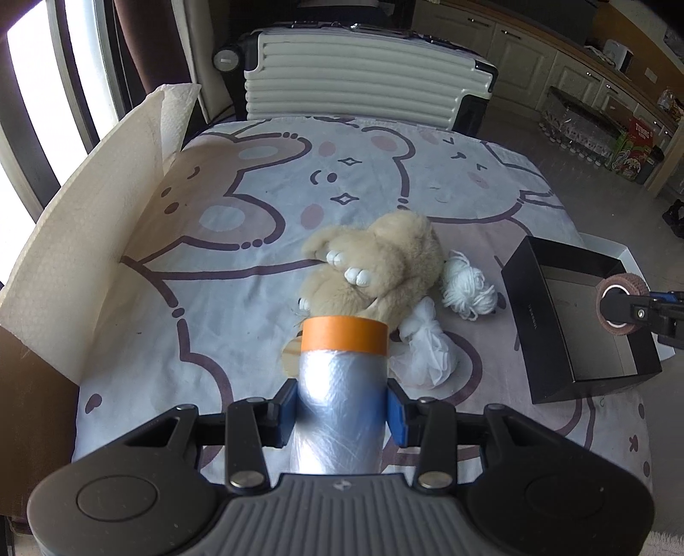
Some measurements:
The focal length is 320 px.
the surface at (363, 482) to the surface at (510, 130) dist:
1.485 m.
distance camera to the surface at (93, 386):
0.264 m.
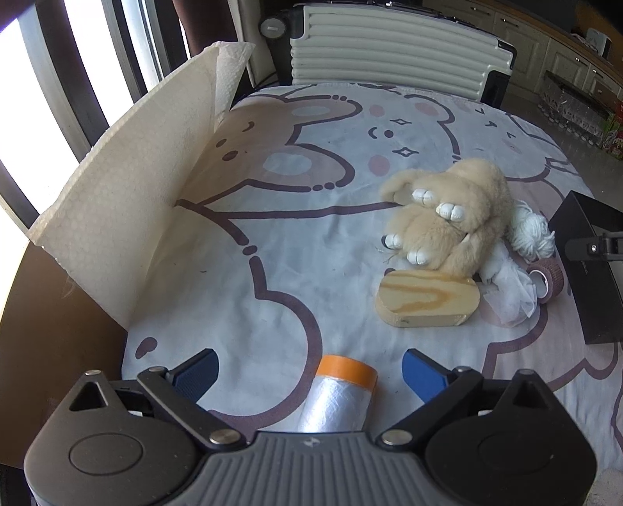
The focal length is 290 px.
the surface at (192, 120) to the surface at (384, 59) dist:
0.402 m.
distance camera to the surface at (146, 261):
0.289 m.
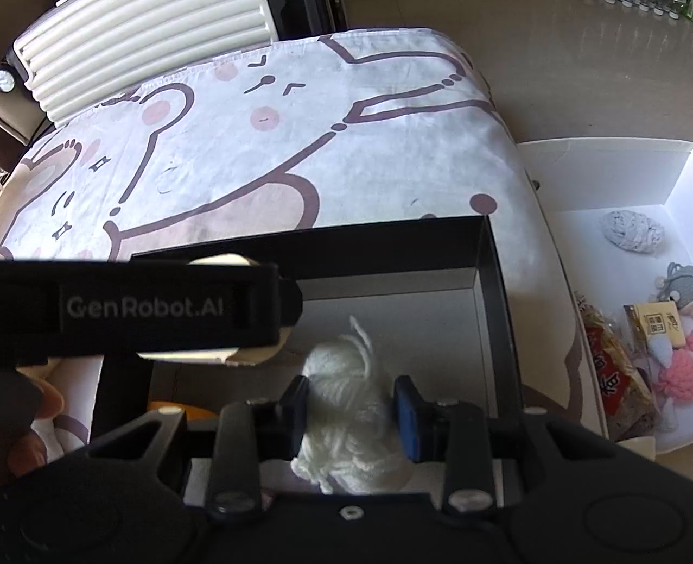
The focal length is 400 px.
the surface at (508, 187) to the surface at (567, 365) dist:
0.141 m.
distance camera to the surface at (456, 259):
0.213 m.
